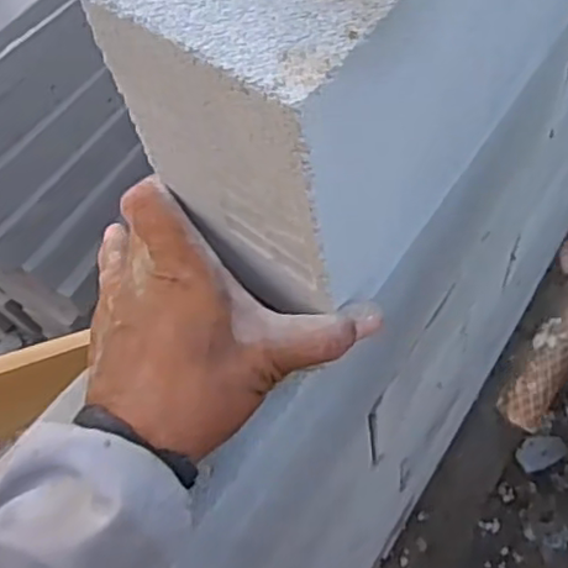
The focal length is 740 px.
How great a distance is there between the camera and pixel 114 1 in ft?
0.812

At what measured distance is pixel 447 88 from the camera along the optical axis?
0.319m

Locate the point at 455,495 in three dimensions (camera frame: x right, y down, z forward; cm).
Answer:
(34.8, 40.5, 153.4)

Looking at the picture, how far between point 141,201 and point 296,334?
93 millimetres

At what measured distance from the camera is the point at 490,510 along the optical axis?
1516mm

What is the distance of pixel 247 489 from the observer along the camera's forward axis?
0.408 m

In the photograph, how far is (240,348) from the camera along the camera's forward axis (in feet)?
1.133

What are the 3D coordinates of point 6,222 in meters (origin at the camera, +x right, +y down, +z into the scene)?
(-0.443, -0.114, 1.324)

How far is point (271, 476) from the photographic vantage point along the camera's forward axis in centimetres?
43.4

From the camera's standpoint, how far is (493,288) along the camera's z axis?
33.47 inches

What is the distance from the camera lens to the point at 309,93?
8.72 inches

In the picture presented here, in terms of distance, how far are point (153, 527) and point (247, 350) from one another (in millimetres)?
74

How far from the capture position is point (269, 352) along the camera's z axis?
13.70 inches

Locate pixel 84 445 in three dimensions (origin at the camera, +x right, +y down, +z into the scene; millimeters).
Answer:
(-70, 55, 311)
